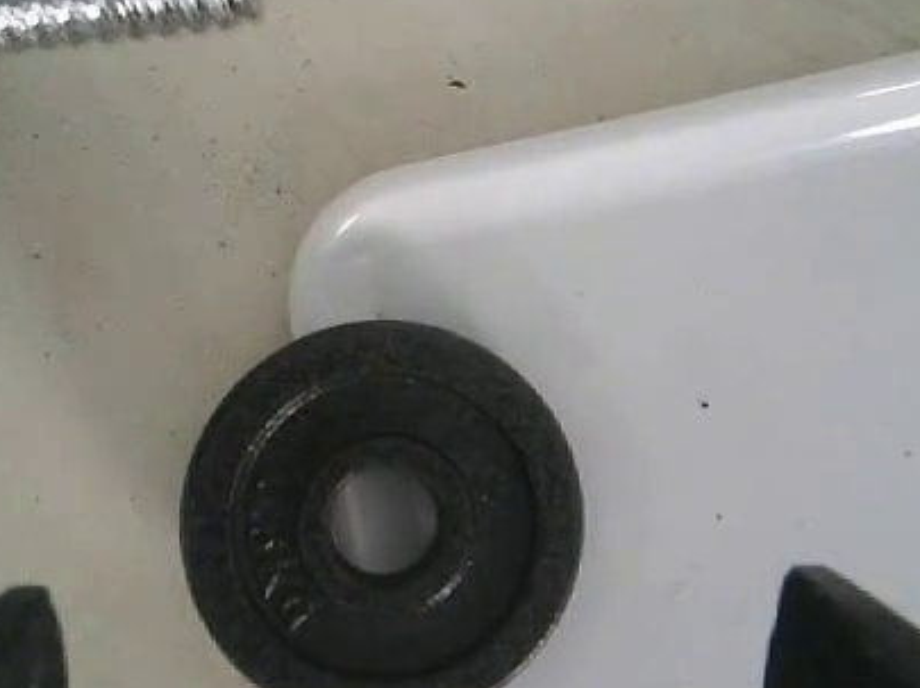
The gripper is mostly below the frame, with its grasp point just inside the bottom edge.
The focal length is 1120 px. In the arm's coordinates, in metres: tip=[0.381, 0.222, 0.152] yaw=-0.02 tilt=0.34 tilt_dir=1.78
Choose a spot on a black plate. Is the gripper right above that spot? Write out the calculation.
Black plate: pixel (380, 523)
Where the gripper would land: (450, 484)
Offset right in the picture ≈ -0.016 m
Offset up in the picture ≈ -0.010 m
Picture right, in the arm's axes = (cos(yaw), sin(yaw)) = (cos(-0.02), sin(-0.02)) = (1.000, -0.020)
Picture up, in the arm's axes = (-sin(yaw), cos(yaw)) = (0.020, 1.000)
Move = offset right × picture right + offset up × picture up = -0.016 × (1.000, -0.020) + (-0.010) × (0.020, 1.000) = (-0.016, -0.010) m
Target = tip + move = (0.381, 0.222) + (-0.016, -0.010) = (0.365, 0.212) m
Length of the move = √((-0.016)² + (-0.010)²) = 0.019 m
Lined up (within 0.02 m)? 0.019 < 0.02, so yes
